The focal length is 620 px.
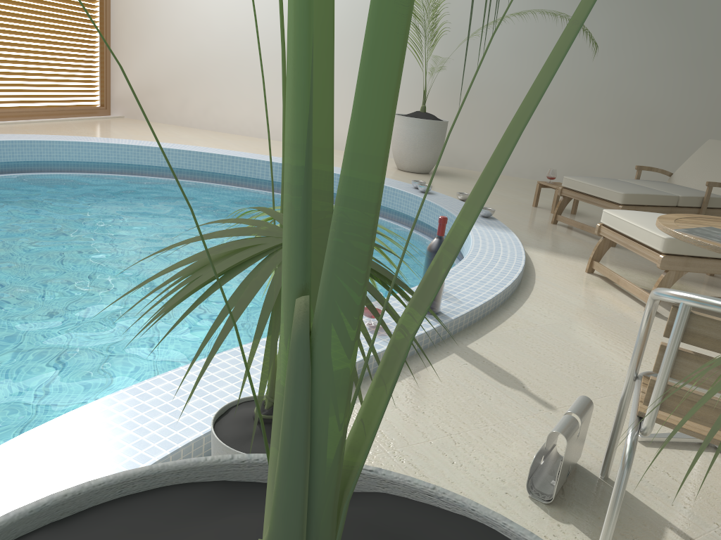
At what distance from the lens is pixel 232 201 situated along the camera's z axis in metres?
6.01

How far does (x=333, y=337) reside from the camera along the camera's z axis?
0.28 m

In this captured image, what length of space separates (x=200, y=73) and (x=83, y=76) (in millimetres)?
1766

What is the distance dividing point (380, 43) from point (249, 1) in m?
9.17

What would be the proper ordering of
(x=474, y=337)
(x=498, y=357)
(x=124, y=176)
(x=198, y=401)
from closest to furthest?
(x=198, y=401)
(x=498, y=357)
(x=474, y=337)
(x=124, y=176)

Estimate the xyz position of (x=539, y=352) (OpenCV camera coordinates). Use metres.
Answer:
(0.78, 0.36, 2.71)

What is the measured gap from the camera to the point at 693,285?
13.4ft

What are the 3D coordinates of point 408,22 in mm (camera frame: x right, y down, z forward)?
(17, -88, 223)

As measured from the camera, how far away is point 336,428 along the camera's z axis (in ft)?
0.99

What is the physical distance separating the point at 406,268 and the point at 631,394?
289 cm

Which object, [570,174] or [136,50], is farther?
[136,50]

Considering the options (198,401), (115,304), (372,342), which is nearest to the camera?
(372,342)

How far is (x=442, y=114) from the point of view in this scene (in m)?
8.29

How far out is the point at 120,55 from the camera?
30.1ft

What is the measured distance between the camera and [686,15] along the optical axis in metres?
7.32

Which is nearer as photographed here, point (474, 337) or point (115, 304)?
point (474, 337)

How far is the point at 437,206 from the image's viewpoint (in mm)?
5307

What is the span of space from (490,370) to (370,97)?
7.71 feet

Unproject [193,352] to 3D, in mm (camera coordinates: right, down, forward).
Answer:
(-772, 382, 2884)

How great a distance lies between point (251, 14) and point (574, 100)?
14.6ft

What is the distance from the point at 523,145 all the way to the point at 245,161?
147 inches

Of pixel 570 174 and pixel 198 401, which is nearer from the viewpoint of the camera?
pixel 198 401

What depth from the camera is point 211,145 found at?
771cm
